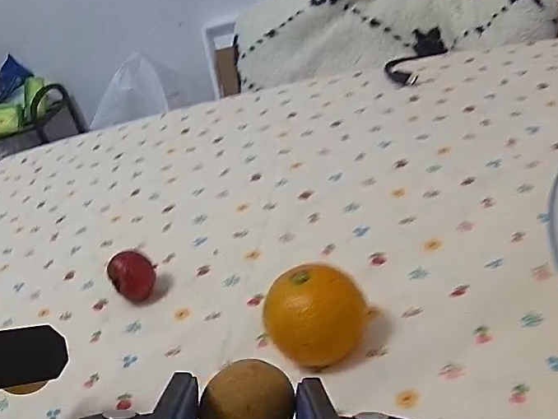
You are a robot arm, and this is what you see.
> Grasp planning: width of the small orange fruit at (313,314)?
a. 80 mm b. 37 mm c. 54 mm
b.
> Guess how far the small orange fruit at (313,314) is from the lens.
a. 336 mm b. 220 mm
b.
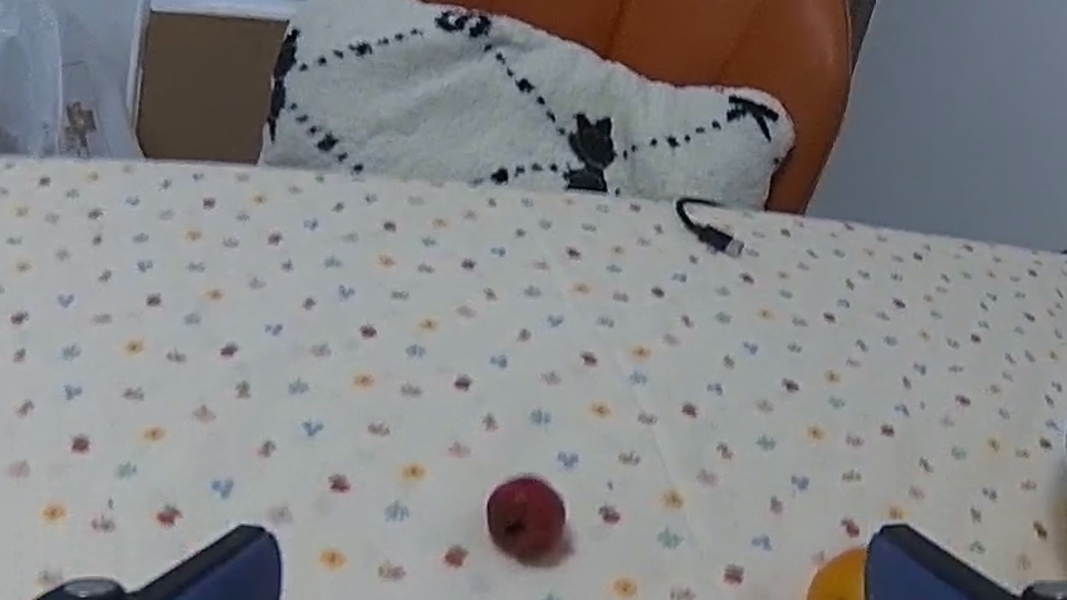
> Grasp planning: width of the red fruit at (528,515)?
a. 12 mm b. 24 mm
b.
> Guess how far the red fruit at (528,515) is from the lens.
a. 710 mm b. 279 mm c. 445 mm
b.
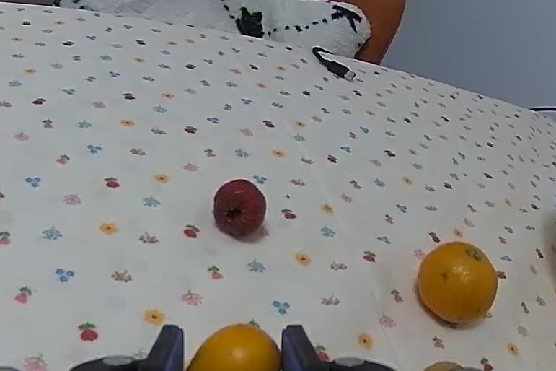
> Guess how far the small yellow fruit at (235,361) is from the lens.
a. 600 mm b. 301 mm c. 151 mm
c.
